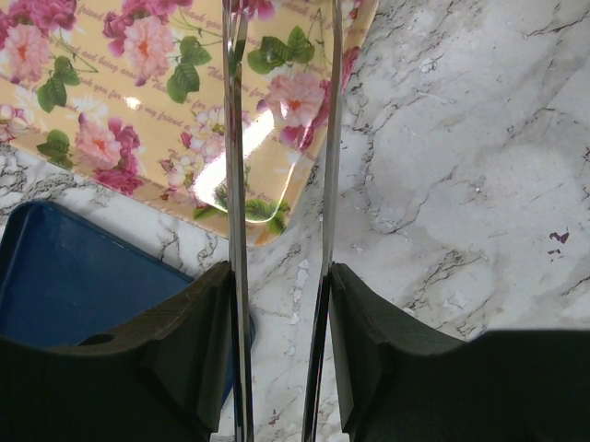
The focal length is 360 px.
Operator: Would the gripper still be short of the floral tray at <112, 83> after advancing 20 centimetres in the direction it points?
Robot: No
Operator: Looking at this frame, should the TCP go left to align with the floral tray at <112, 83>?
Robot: Yes
